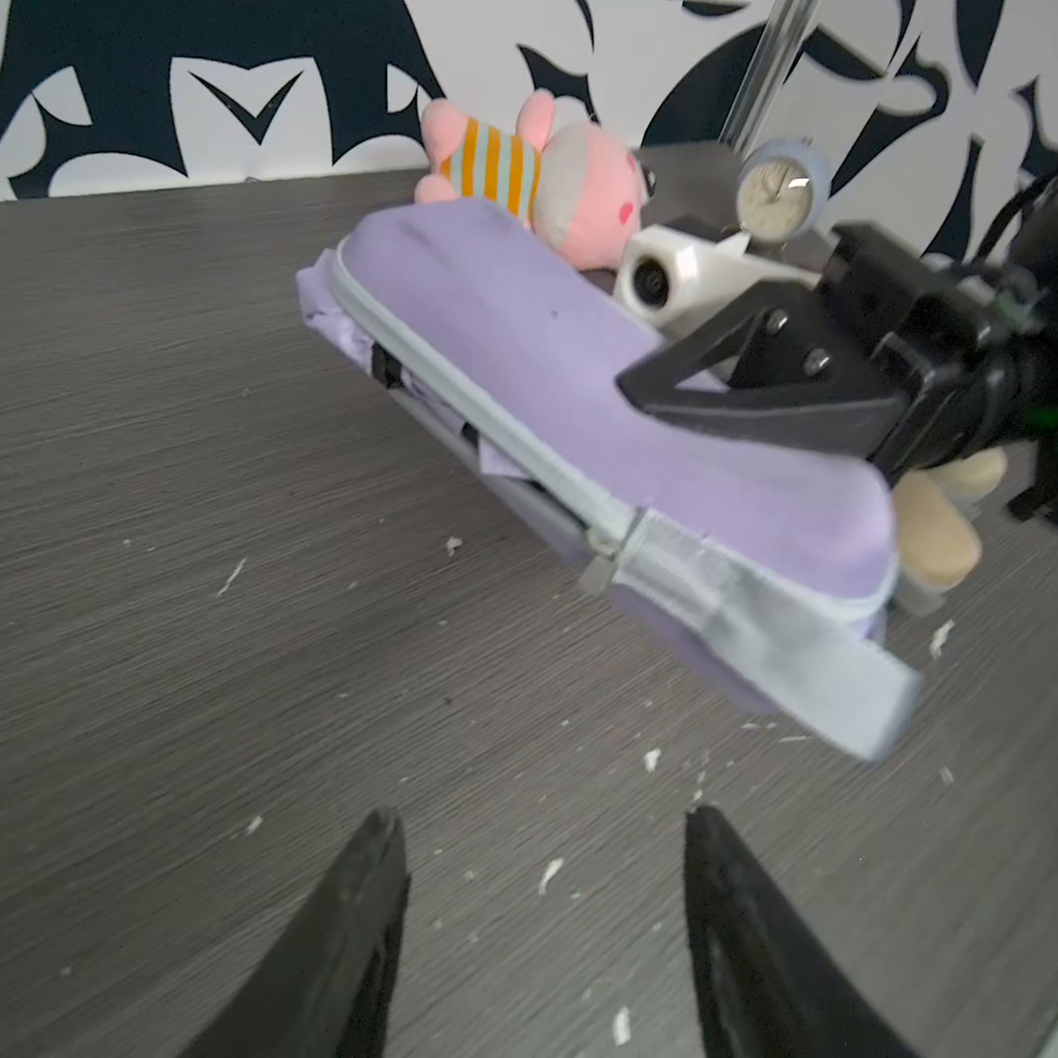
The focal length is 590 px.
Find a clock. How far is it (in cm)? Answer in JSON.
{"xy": [785, 174], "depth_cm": 55.7}
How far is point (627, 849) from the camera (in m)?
0.283
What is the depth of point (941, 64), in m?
0.603
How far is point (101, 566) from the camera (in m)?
0.300
